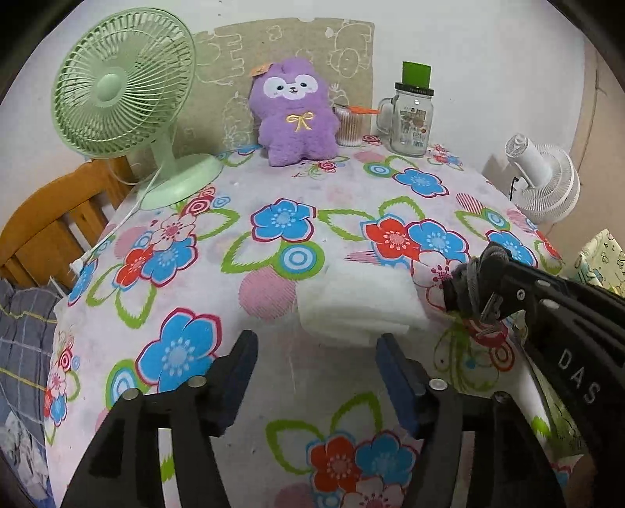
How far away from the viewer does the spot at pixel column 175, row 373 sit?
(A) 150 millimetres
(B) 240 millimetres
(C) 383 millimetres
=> A
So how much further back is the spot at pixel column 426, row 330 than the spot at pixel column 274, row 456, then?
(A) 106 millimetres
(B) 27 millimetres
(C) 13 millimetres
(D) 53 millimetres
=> D
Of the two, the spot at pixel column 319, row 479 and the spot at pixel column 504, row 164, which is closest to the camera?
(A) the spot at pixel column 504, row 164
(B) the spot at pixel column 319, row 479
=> B
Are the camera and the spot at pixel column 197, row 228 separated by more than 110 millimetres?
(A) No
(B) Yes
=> B
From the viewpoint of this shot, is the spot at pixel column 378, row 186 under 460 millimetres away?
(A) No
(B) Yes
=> B
